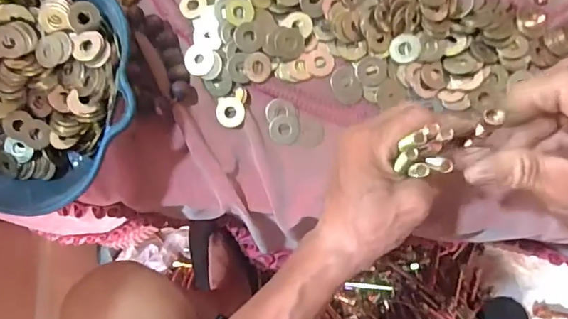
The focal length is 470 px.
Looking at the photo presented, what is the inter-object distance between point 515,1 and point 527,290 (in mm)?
591

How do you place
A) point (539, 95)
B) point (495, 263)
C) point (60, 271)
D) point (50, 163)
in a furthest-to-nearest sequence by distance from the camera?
point (495, 263) > point (60, 271) > point (50, 163) > point (539, 95)

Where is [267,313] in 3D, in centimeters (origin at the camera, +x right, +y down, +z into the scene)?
(-1.2, 11.0, 33.7)

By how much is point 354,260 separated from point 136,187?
19.5cm

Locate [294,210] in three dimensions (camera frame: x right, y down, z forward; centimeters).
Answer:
(0.8, 4.4, 41.1)

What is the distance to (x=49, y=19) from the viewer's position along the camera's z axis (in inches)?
13.68

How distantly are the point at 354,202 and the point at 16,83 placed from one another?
0.276m

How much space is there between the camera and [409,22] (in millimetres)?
416

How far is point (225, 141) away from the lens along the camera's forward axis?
1.329ft

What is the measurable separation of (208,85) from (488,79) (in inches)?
9.17

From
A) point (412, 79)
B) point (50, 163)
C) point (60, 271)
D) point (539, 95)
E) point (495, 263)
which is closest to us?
point (539, 95)

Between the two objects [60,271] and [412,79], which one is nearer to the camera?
[412,79]

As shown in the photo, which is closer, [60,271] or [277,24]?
[277,24]

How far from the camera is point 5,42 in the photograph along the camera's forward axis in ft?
1.132

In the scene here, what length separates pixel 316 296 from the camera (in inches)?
13.54

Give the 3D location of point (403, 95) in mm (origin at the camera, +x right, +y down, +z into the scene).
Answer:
(99, -54, 418)

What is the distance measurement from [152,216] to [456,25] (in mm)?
334

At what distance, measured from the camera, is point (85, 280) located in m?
0.386

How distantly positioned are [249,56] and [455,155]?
17.7 cm

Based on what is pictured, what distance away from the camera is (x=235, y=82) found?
0.405m

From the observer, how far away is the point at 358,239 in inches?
13.43

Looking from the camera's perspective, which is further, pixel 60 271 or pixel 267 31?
pixel 60 271

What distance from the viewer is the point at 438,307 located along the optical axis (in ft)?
2.338
